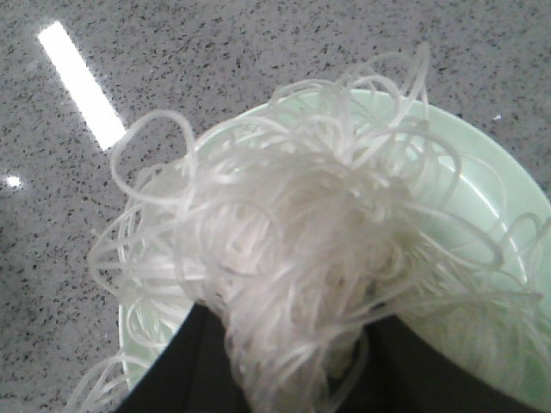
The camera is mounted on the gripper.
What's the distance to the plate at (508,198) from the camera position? 179 mm
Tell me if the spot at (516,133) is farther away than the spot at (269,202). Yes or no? yes
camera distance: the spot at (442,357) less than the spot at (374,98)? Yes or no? yes
